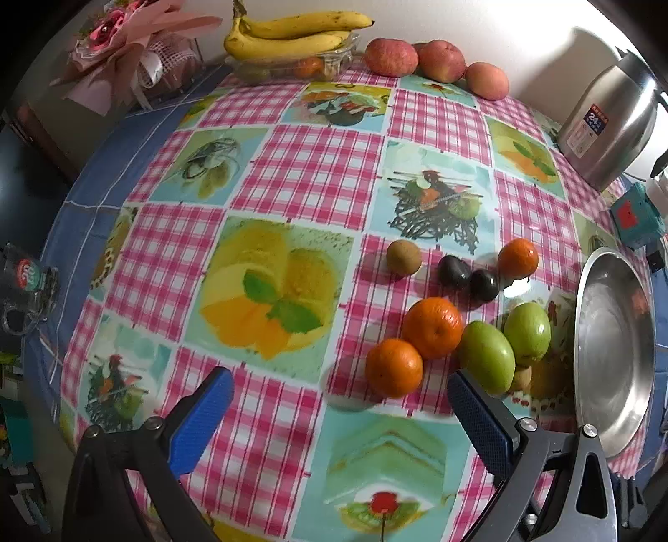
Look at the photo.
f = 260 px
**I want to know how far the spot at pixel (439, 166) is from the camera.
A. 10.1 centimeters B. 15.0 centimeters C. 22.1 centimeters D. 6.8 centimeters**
C

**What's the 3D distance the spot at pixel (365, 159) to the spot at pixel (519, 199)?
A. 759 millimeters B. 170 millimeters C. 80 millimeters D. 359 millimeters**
B

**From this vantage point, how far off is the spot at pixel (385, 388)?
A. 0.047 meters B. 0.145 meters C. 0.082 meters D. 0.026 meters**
B

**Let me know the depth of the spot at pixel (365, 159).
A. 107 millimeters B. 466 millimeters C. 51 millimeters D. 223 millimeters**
D

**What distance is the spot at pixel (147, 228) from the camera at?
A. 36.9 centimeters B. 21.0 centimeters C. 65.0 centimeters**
B

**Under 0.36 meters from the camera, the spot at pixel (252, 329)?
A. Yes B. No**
A

